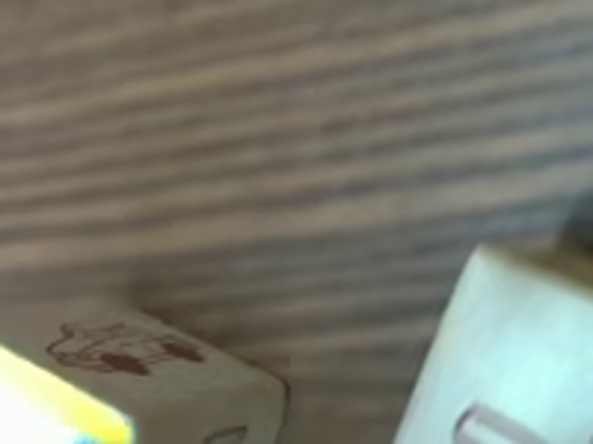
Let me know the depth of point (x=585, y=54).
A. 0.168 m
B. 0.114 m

B.

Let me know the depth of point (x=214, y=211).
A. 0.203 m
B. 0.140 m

B.

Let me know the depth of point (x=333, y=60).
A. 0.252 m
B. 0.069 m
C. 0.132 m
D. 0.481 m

C.

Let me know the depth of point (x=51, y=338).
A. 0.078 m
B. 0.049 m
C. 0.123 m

C.

